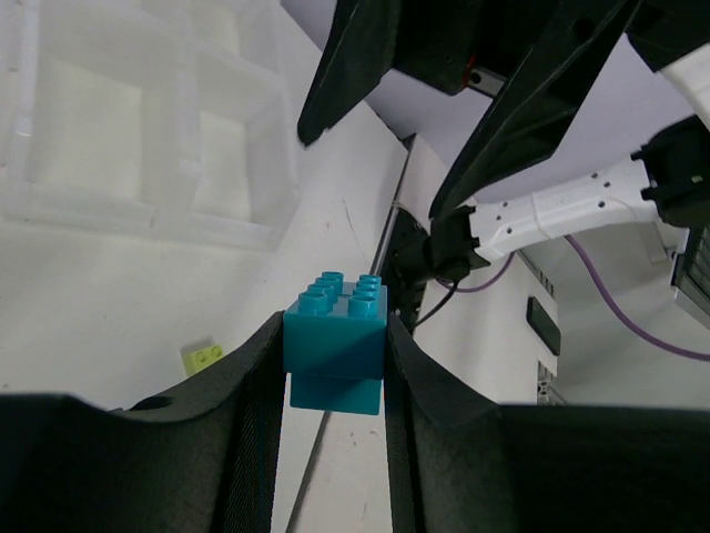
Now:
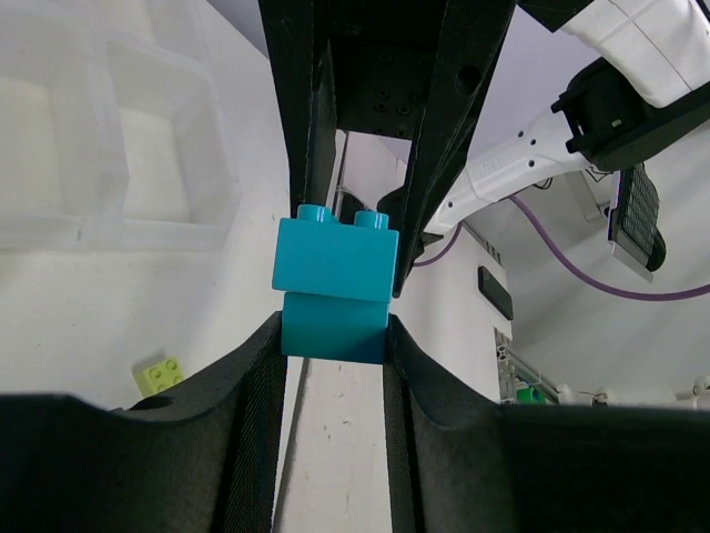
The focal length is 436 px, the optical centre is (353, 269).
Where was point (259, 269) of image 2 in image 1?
[308, 273]
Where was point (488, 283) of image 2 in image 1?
[537, 315]
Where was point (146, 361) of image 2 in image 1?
[195, 345]
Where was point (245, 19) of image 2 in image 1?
[324, 35]
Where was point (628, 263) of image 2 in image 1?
[690, 311]
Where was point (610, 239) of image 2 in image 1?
[673, 285]
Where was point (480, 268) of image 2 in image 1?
[531, 298]
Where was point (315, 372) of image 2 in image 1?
hidden
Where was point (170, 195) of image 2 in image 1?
[235, 195]
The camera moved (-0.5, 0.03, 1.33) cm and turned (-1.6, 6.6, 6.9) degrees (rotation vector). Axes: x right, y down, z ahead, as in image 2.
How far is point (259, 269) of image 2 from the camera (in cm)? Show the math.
Same point in image 1: (308, 273)
Lens distortion: small
Corrected for the turn = (308, 273) rotated by (1.6, -6.6, -6.9) degrees = (257, 269)
Shift in x = 257 − 259 = -2 px, too small to triangulate
Depth ≈ 51.2 cm
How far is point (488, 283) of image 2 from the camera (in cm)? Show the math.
Same point in image 1: (537, 315)
Lens distortion: small
Corrected for the turn = (537, 315) rotated by (1.6, -6.6, -6.9) degrees = (483, 283)
Shift in x = 483 − 488 = -5 px, too small to triangulate
Depth ≈ 100.7 cm
